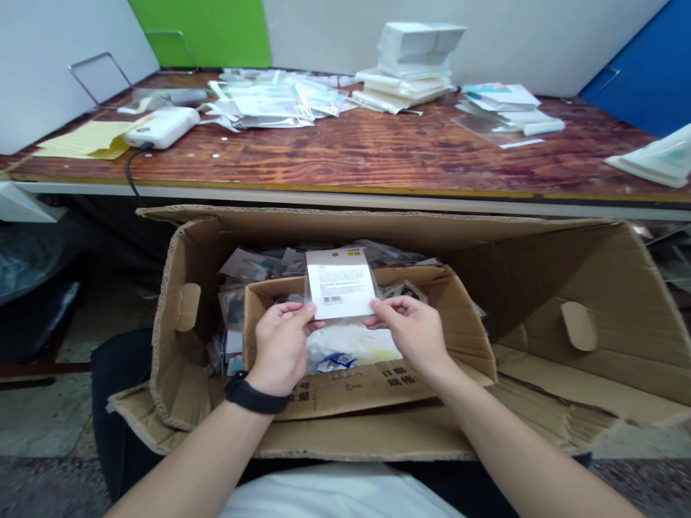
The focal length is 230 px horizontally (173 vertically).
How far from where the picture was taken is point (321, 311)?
300mm

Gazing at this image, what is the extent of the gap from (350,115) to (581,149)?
44.9cm

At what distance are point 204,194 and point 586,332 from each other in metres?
0.638

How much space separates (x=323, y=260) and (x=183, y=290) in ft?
0.701

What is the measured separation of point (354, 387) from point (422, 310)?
0.183 m

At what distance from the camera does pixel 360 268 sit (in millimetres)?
323

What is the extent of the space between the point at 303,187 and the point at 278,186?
0.125 ft

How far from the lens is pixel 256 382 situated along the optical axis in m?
0.207

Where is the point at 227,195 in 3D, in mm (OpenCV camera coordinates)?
(-182, -130, 331)

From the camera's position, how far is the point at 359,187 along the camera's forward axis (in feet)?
1.120

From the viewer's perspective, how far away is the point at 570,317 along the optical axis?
14.76 inches

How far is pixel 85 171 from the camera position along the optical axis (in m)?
0.305

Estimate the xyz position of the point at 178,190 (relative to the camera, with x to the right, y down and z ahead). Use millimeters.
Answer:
(-250, -137, 315)

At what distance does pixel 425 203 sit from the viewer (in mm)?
372

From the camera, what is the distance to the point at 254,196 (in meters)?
0.337

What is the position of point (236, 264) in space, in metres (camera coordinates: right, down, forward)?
(-0.258, 0.017, 0.511)

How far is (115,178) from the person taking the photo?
0.314 metres

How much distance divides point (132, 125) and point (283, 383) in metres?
0.530
